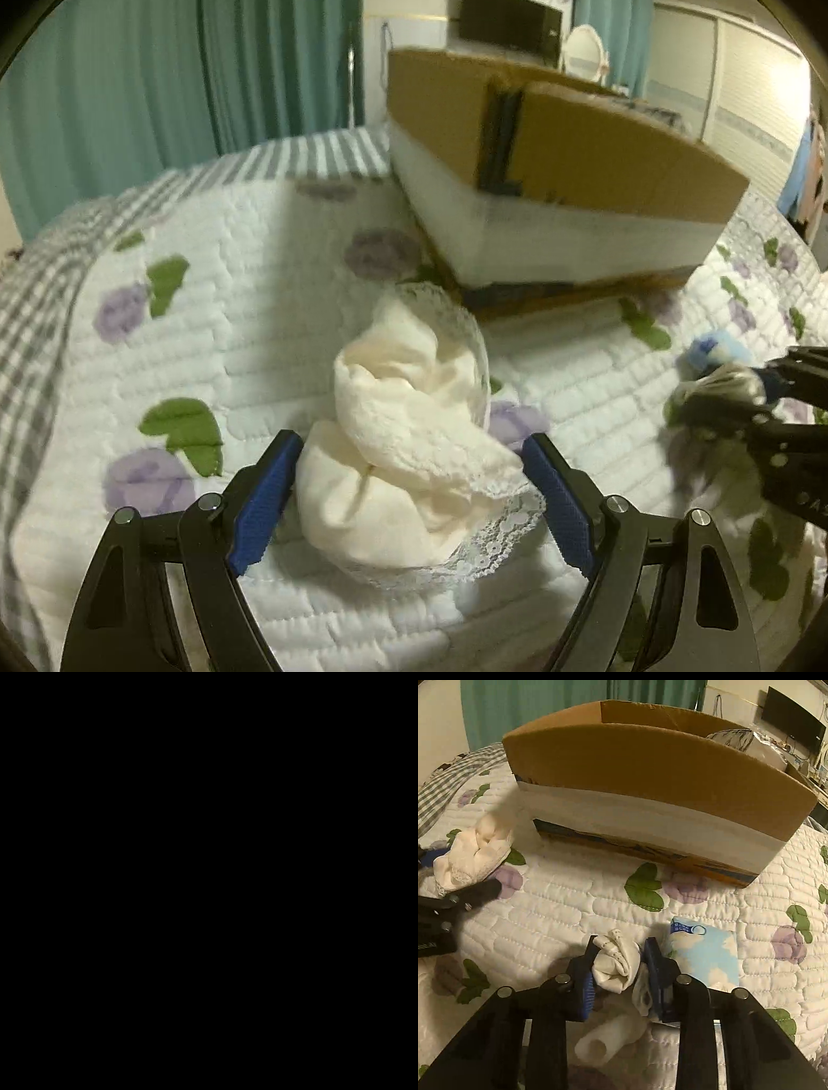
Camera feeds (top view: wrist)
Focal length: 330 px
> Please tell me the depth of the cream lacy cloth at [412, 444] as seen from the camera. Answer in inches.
3.6 in.
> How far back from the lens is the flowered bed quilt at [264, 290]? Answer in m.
0.175 m.
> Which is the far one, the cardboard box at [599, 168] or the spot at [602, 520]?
The cardboard box at [599, 168].
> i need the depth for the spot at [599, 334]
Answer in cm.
18.4 cm.
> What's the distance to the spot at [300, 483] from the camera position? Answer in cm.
9.2 cm.
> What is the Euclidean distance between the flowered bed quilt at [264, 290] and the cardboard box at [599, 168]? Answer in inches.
7.1 in.
